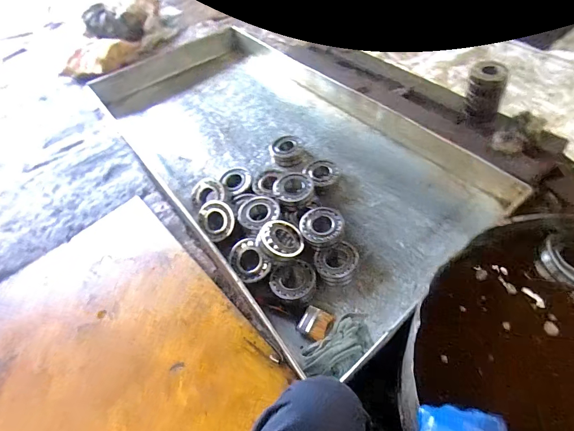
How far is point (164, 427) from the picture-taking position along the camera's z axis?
81.9cm

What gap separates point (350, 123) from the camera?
3.911ft

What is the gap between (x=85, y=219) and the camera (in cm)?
128.0

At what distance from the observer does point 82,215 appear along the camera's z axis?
129.0 centimetres

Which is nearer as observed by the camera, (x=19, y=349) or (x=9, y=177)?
(x=19, y=349)

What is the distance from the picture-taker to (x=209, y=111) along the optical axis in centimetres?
136.5

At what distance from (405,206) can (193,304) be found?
679mm

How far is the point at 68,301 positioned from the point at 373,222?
95.7 centimetres

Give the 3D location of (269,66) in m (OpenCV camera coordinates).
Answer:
(-0.068, -0.636, 1.429)

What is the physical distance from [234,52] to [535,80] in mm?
1393

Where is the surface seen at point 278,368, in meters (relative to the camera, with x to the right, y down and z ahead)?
(-0.018, 0.388, 0.850)

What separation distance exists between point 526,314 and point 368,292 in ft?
1.12

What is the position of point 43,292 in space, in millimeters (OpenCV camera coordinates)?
(-752, 240, 1102)

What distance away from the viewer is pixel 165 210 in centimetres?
124.5

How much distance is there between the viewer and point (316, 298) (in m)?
0.83

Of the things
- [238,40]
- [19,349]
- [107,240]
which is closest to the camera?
[19,349]

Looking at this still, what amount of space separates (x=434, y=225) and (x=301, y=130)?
0.59m

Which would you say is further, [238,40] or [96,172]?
[238,40]

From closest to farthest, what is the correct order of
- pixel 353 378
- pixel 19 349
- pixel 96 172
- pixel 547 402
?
pixel 547 402 < pixel 353 378 < pixel 19 349 < pixel 96 172

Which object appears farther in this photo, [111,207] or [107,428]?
[111,207]

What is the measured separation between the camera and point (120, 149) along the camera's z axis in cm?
148.0

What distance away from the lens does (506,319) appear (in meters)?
0.53

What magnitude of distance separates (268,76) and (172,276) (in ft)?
2.91
